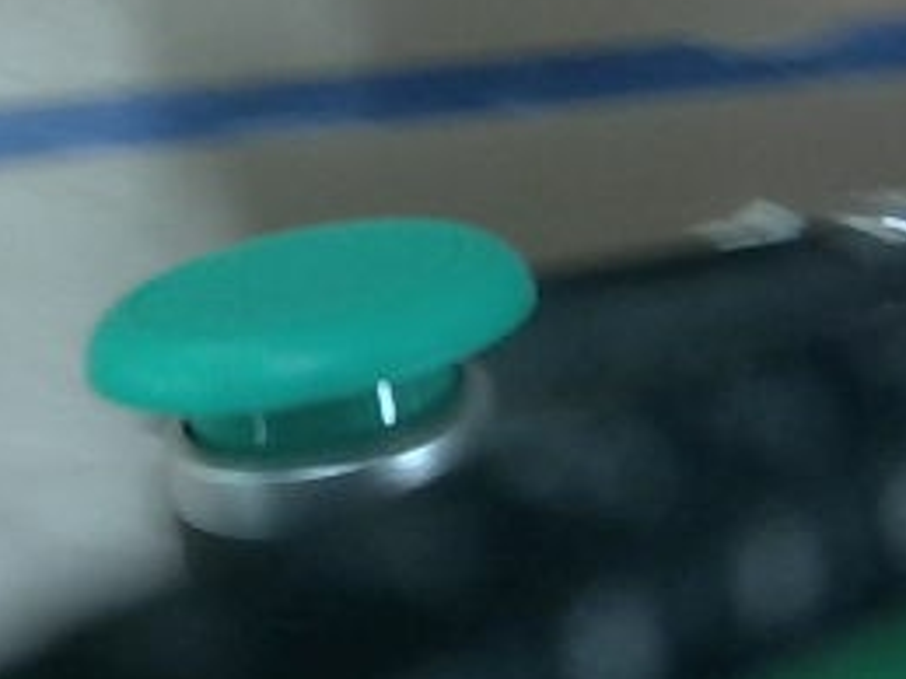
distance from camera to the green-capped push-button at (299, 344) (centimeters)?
16.8 cm.
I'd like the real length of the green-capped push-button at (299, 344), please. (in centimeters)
4.7 cm.
